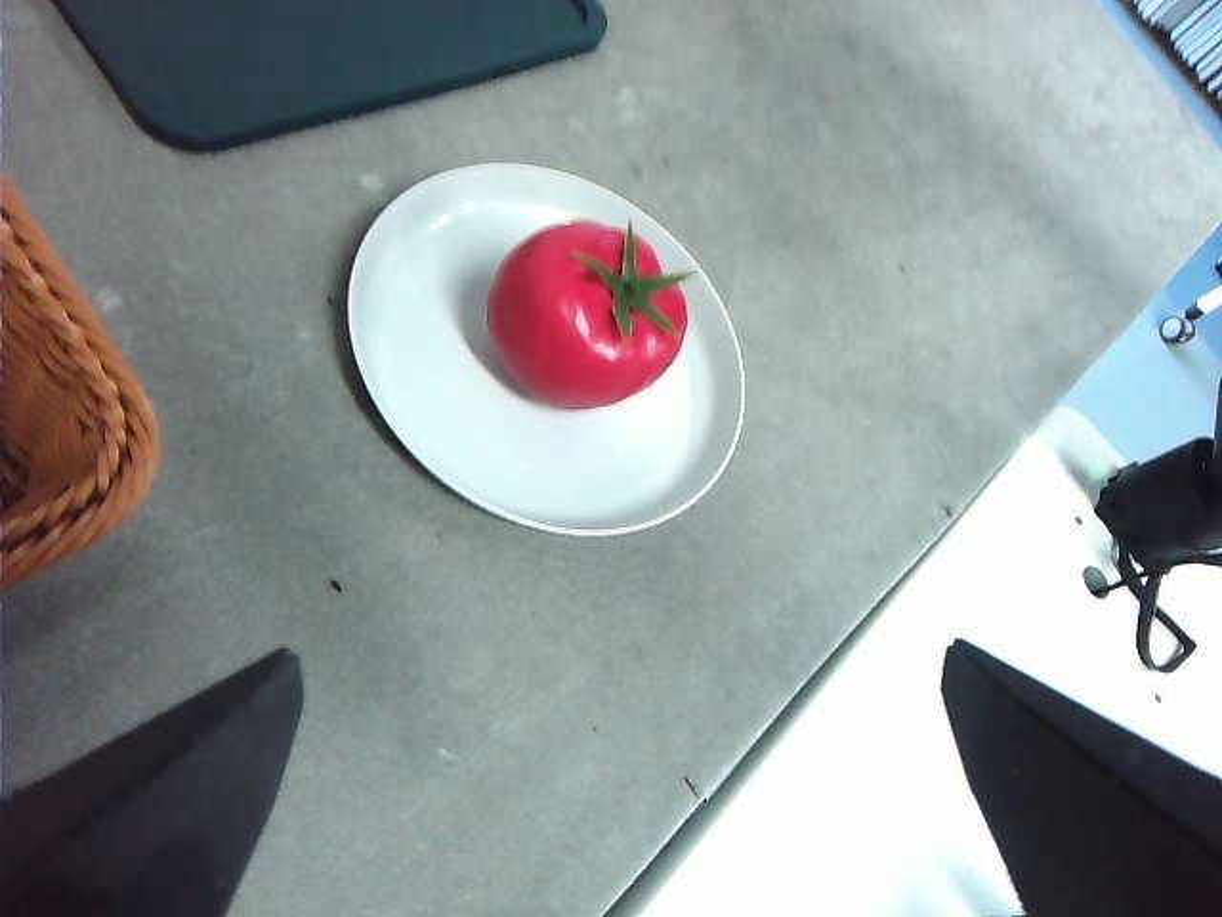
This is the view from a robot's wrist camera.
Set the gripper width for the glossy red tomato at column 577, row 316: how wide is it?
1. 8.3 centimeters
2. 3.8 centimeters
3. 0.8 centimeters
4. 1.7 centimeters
1. 8.3 centimeters

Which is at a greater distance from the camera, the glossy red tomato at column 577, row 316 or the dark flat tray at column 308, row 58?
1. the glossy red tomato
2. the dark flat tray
2. the dark flat tray

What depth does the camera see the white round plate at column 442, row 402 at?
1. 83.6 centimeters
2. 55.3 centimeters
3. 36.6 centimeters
3. 36.6 centimeters

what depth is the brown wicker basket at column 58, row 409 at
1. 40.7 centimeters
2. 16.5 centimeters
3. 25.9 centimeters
3. 25.9 centimeters

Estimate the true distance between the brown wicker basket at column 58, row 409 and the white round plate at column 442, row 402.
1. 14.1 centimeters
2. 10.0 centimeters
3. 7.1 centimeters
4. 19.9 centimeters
1. 14.1 centimeters

